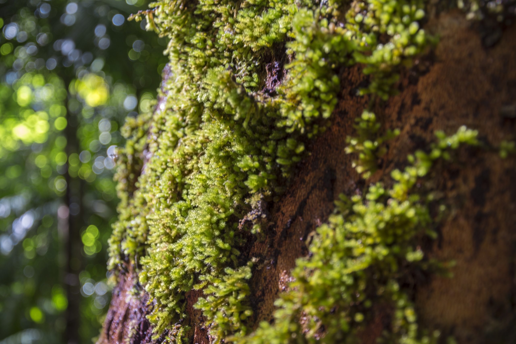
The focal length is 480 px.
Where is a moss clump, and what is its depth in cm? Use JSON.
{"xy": [368, 144], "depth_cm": 21.2}
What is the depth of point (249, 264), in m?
0.258
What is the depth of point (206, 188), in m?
0.289
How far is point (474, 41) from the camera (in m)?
0.197
